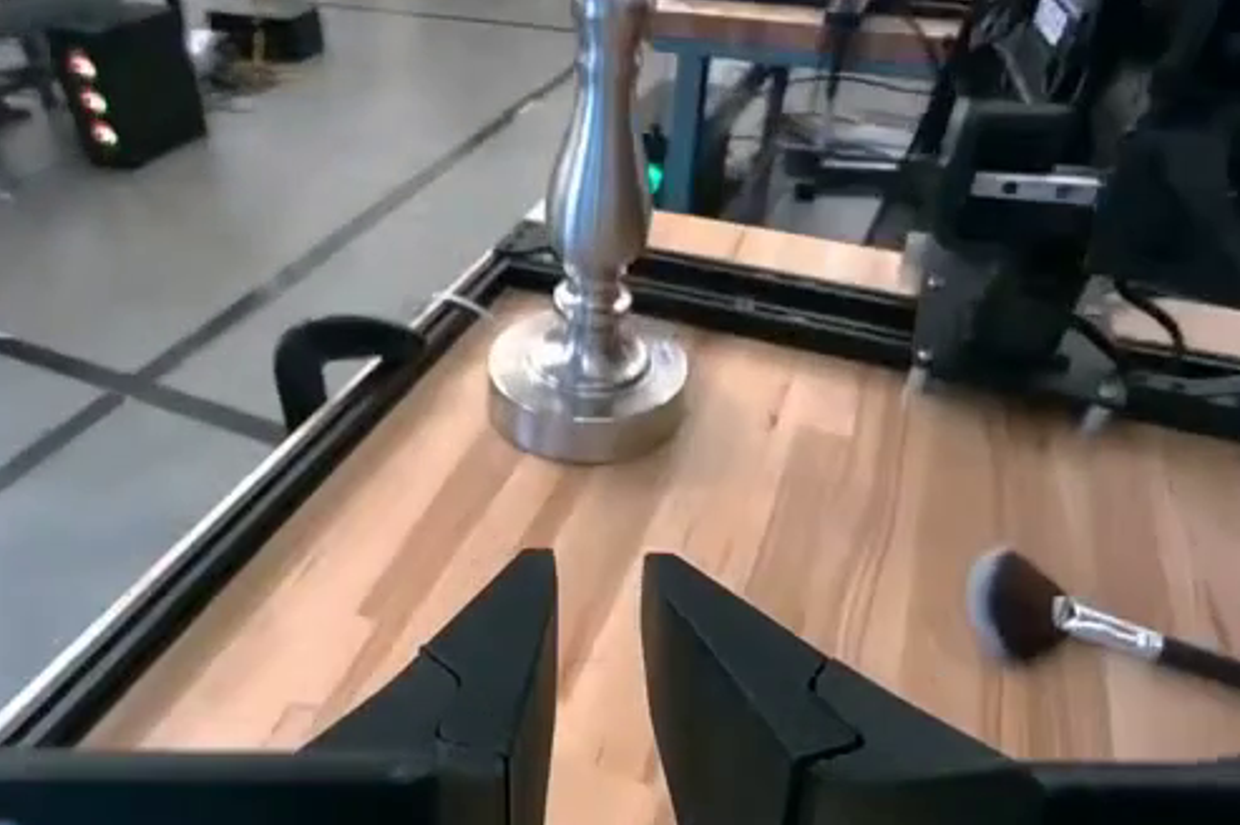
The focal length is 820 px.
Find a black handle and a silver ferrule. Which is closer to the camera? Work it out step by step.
Black handle: at (328, 340), depth ≈ 52.8 cm
Silver ferrule: at (1082, 622), depth ≈ 38.4 cm
Comparison: 38.4 < 52.8
Answer: silver ferrule
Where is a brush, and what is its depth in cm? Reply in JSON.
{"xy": [1027, 617], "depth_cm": 38.3}
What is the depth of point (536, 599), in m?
0.088
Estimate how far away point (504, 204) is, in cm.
284.9
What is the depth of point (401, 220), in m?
2.771
